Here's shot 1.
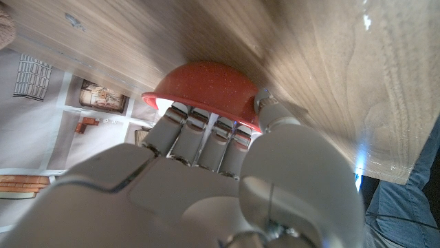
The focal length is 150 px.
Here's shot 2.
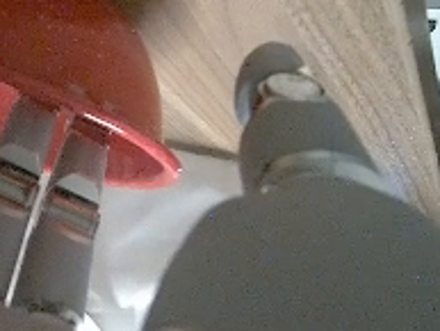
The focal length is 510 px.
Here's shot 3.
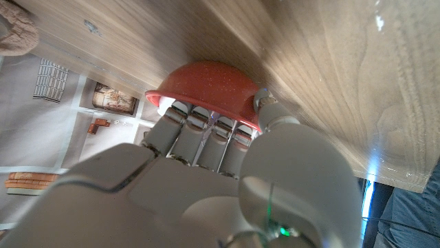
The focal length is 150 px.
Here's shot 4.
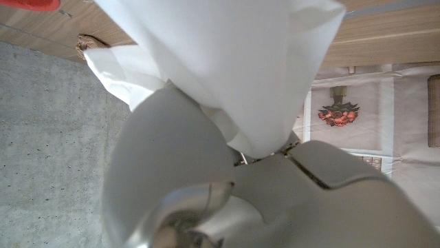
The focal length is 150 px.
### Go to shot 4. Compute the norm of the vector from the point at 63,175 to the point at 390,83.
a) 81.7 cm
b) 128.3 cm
b

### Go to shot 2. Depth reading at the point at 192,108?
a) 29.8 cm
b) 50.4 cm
a

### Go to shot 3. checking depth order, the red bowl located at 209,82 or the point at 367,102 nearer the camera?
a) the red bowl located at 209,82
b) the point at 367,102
a

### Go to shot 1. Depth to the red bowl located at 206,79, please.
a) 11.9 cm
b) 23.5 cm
a

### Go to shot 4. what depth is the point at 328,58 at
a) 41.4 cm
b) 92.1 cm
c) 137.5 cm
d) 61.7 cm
a

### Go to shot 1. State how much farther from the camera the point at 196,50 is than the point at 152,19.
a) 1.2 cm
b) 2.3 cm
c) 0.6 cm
b

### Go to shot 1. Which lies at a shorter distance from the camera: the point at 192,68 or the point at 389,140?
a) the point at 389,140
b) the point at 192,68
b

